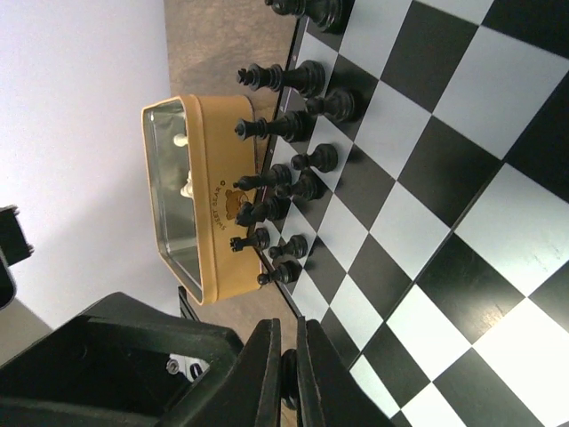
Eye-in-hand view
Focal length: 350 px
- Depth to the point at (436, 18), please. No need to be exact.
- 12 centimetres
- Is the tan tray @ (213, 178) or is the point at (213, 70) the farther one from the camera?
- the point at (213, 70)
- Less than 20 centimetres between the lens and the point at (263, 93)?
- nope
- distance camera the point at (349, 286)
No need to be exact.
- 19 centimetres
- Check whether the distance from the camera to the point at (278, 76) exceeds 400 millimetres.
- nope
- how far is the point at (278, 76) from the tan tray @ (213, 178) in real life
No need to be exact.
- 13 centimetres
